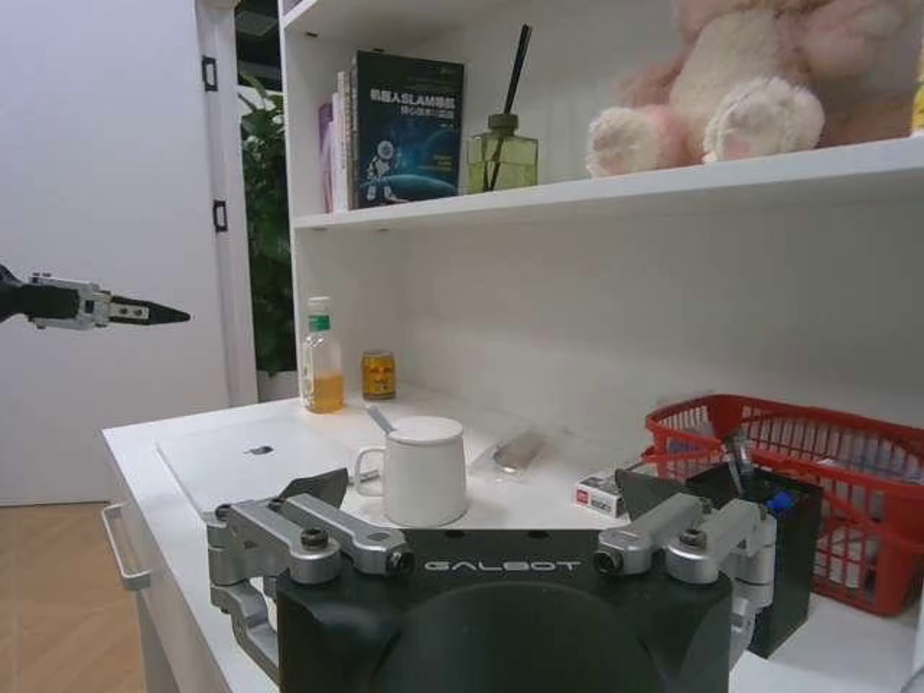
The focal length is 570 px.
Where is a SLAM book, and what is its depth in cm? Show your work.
Location: (406, 143)
Edge pixels: (352, 129), (459, 129)
Size in pixels = 459 − 352 = 107 px
Actual size ≈ 19.0 cm
Depth = focal length × actual size ÷ size in pixels = 570 × 19.0 ÷ 107 = 101.2 cm
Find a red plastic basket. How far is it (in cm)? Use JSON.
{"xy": [861, 458], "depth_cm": 55.5}
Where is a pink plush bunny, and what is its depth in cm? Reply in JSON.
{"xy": [732, 100], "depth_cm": 42.4}
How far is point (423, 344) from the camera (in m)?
1.18
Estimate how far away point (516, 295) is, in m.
0.94
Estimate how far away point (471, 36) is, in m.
0.95
